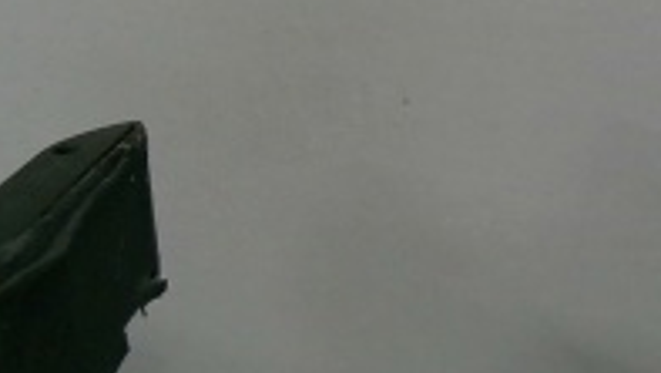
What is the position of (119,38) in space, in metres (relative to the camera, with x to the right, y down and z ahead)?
(-0.045, -0.032, 0.160)

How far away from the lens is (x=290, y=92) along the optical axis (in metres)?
0.153

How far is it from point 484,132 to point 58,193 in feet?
0.304

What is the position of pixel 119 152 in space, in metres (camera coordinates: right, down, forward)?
(-0.024, -0.004, 0.086)

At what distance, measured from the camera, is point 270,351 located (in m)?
0.130

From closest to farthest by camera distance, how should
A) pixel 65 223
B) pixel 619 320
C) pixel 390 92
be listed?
1. pixel 65 223
2. pixel 619 320
3. pixel 390 92

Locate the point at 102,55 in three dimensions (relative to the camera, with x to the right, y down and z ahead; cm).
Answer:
(-4.8, -2.8, 15.8)

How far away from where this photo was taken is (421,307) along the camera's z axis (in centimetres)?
13.2

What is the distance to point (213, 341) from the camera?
13.1 centimetres

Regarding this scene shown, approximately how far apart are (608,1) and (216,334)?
0.369ft

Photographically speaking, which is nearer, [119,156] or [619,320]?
[119,156]

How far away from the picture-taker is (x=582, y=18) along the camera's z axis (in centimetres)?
16.0

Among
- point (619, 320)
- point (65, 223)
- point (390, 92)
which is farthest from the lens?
point (390, 92)

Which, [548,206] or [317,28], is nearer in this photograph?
[548,206]

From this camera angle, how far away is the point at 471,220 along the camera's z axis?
0.139 m

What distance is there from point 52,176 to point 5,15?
0.099 meters

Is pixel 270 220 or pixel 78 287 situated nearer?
pixel 78 287

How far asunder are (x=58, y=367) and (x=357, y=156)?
81 millimetres

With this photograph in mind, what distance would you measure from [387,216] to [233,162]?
0.032 metres

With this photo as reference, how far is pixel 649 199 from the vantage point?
0.459 ft

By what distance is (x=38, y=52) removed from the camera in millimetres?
159

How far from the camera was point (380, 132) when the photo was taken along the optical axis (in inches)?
5.83

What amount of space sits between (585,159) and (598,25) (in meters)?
0.036
